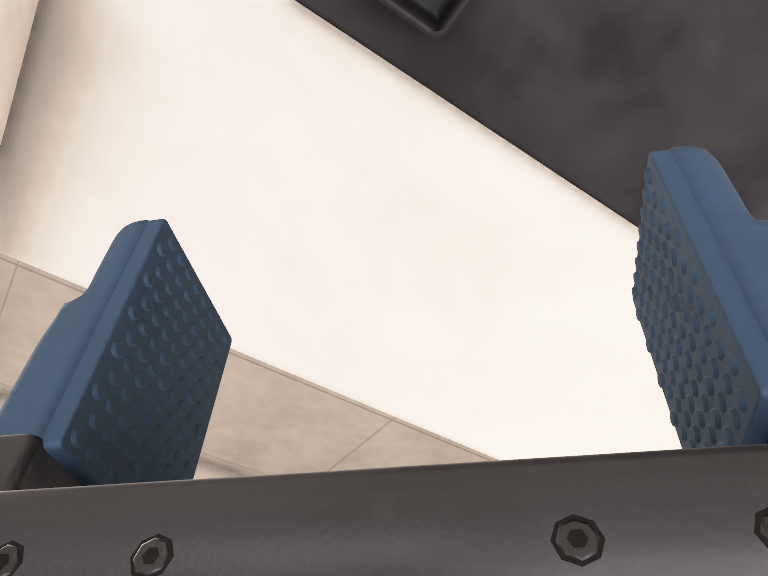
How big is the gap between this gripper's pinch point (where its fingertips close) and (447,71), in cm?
14.0

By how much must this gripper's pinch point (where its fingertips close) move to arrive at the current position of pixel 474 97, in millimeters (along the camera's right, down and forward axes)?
(31, -70, 121)

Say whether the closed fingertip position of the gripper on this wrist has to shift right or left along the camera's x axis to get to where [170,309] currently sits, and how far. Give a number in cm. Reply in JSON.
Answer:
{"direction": "left", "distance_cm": 4.6}

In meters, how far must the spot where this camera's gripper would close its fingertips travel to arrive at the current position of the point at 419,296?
0.218

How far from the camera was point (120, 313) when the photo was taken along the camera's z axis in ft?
0.352

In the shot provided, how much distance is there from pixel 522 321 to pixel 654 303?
0.247 meters

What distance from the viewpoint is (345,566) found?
2.41 inches

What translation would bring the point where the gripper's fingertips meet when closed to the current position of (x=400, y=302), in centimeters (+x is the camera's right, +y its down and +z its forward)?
(0.4, 1.4, 22.1)

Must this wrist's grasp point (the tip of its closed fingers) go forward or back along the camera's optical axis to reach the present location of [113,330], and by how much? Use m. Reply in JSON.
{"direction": "back", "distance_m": 0.027}

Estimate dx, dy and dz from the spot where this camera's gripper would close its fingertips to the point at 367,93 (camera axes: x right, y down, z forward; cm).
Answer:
(-1.2, -7.6, 13.3)

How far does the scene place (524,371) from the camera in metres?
0.391

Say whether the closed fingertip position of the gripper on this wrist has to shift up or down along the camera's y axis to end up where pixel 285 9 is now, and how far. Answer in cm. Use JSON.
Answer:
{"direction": "up", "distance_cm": 10.1}

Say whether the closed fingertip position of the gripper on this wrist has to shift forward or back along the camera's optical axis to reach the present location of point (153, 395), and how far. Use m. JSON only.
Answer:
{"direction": "back", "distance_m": 0.018}

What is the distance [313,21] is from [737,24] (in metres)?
0.156

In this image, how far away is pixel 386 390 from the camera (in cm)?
41.1

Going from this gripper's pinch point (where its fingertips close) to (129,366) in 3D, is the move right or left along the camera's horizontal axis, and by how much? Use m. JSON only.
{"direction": "left", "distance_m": 0.048}

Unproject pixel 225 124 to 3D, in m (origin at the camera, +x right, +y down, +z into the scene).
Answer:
(-0.070, -0.072, 0.278)

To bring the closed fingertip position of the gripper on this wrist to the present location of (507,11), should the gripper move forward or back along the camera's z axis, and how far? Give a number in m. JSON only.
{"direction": "forward", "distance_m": 0.097}

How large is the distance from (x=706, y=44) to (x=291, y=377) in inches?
58.40

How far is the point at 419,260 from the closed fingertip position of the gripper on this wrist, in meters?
0.199
